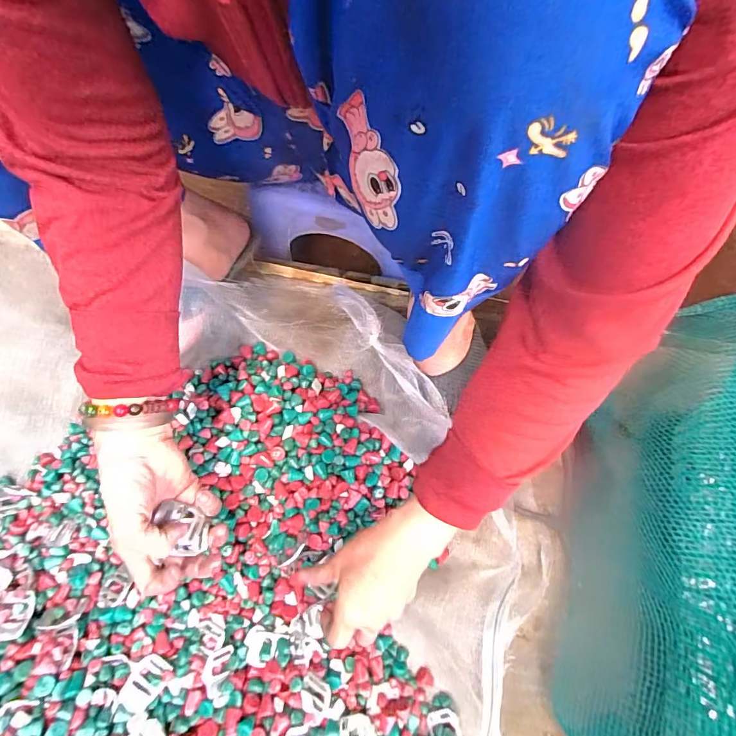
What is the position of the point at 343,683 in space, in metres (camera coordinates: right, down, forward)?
(-0.022, 0.293, 0.395)

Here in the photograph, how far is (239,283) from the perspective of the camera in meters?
0.416

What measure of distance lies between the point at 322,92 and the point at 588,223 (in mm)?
142

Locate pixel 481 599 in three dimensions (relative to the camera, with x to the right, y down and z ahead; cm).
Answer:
(10.8, 22.0, 40.4)

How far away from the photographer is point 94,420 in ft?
1.041

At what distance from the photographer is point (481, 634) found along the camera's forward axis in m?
0.389

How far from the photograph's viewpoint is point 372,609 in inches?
13.77

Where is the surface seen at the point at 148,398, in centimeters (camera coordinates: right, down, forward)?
(-17.4, 2.4, 33.6)

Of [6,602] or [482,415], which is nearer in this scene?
[482,415]

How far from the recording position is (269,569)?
431mm

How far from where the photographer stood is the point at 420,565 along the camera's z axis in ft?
1.154

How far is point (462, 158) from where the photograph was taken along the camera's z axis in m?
0.140

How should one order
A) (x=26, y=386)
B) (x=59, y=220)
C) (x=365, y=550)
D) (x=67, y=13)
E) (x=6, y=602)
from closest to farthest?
1. (x=67, y=13)
2. (x=59, y=220)
3. (x=365, y=550)
4. (x=6, y=602)
5. (x=26, y=386)

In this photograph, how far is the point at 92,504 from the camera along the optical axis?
444 mm

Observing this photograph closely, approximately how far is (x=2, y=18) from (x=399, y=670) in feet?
1.760

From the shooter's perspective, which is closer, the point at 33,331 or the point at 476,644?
the point at 476,644

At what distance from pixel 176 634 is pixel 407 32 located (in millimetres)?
477

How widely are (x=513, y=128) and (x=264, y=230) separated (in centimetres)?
47.6

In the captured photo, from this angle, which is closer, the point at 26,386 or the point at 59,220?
the point at 59,220

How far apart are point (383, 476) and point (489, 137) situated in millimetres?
365

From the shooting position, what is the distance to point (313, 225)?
1.770 feet

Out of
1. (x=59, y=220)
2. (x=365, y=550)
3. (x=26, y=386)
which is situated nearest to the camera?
(x=59, y=220)

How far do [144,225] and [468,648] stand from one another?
452 millimetres
